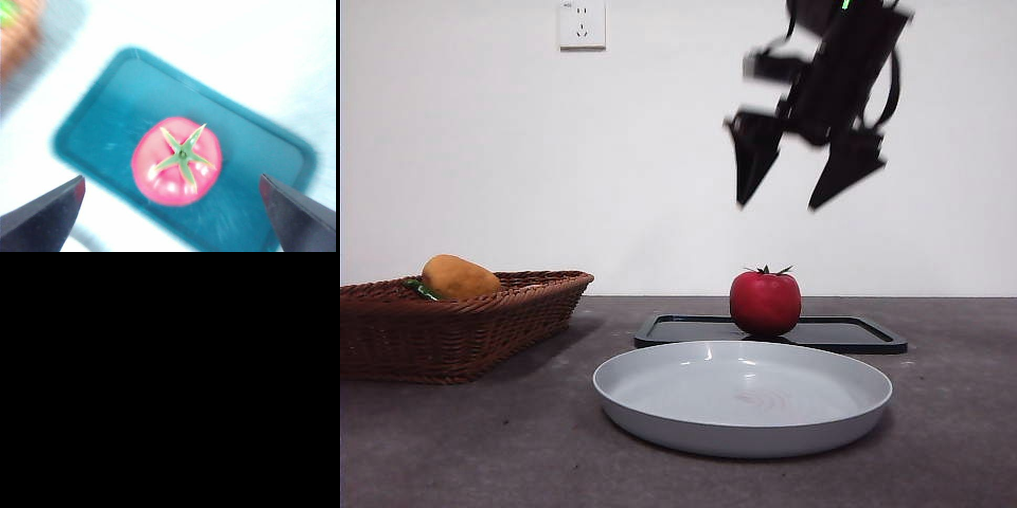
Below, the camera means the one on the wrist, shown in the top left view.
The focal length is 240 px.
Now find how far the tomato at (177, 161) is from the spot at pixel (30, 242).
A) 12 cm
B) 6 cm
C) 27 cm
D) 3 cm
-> A) 12 cm
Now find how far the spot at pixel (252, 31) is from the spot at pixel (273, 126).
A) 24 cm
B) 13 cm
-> B) 13 cm
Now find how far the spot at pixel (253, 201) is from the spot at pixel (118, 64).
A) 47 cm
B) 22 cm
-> B) 22 cm
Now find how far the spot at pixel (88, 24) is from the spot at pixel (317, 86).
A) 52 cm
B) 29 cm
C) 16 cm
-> B) 29 cm
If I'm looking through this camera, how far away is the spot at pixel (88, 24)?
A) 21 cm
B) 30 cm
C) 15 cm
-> B) 30 cm
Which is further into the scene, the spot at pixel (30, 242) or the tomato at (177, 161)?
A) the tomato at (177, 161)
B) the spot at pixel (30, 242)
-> A) the tomato at (177, 161)
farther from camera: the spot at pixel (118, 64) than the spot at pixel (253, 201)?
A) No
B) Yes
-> B) Yes
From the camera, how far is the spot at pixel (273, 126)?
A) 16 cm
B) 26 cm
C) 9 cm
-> B) 26 cm
